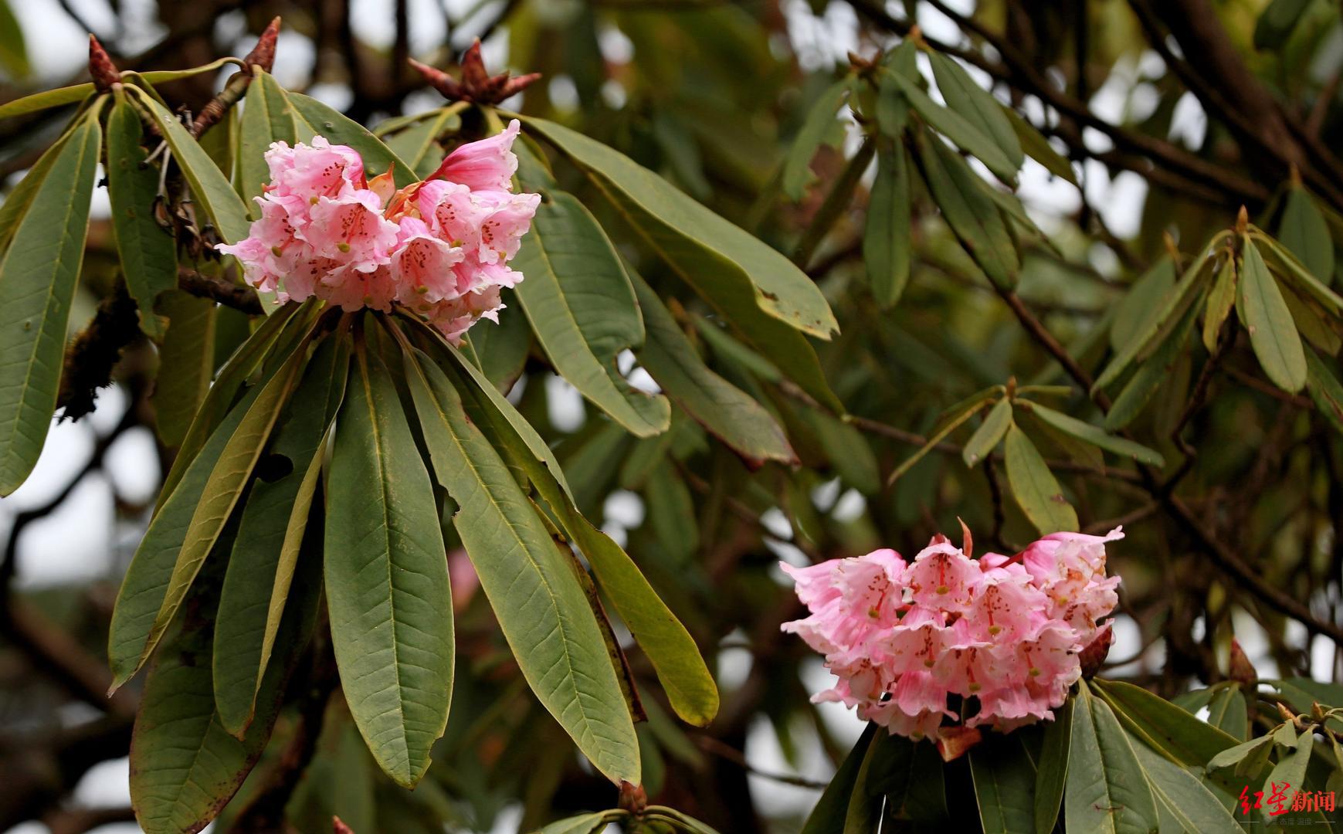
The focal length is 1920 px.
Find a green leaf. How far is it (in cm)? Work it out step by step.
Position in the image: (385, 576)
Endpoints: (365, 319), (406, 786)
Apparent span = sqrt((406 - 365)**2 + (786 - 319)**2) = 469 px
True span ~ 16.0 cm
Depth = focal length * true span / apparent span = 1920 * 16.0 / 469 = 65.5 cm
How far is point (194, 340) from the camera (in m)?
0.817
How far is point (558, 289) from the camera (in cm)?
79.7
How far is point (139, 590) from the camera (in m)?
0.669
